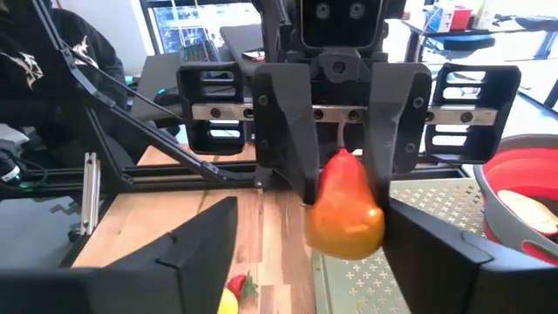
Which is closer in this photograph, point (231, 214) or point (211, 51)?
point (231, 214)

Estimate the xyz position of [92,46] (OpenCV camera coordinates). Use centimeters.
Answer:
(-78.5, -44.9, 114.0)

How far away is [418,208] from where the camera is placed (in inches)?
12.86

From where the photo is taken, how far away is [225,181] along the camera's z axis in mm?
592

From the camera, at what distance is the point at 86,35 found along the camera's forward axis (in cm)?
109.3

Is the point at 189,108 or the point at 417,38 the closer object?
the point at 189,108

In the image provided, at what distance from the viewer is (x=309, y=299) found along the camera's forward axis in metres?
0.401

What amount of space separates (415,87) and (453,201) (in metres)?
0.256

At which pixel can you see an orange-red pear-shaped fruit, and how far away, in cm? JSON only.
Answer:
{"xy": [343, 209], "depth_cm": 8.8}

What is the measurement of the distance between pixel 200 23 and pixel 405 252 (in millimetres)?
3580

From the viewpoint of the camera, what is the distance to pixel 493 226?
209 mm

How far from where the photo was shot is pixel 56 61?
0.435 meters

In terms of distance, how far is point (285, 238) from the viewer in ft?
1.609

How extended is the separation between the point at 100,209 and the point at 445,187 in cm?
60.4

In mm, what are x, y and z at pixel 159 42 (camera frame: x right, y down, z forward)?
(-1447, -1317, 3228)

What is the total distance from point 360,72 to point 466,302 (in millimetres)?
126

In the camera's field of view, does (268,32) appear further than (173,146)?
No

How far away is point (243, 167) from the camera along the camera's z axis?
63.5 cm
